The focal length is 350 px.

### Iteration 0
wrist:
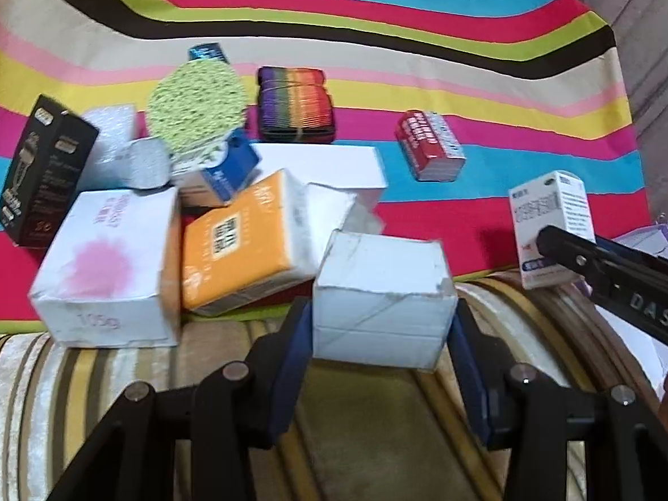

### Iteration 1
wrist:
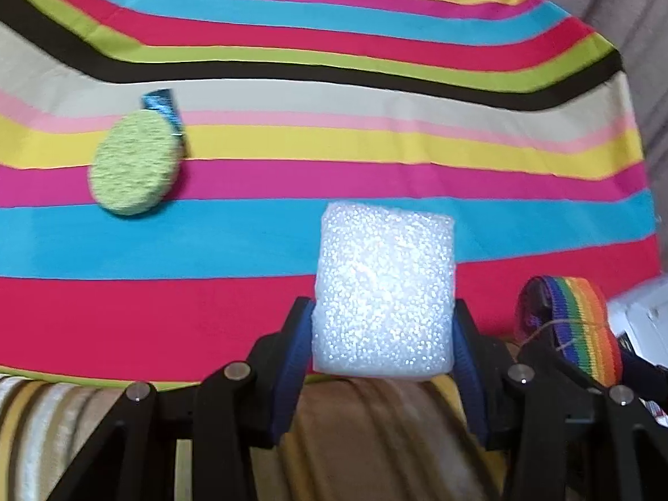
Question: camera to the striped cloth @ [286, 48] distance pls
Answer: 40.3 centimetres

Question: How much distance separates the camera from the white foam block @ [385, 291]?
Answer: 10.9 centimetres

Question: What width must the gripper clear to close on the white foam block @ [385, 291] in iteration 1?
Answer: 4.6 centimetres

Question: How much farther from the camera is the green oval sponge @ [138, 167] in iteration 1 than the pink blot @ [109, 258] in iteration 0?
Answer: 8.2 centimetres

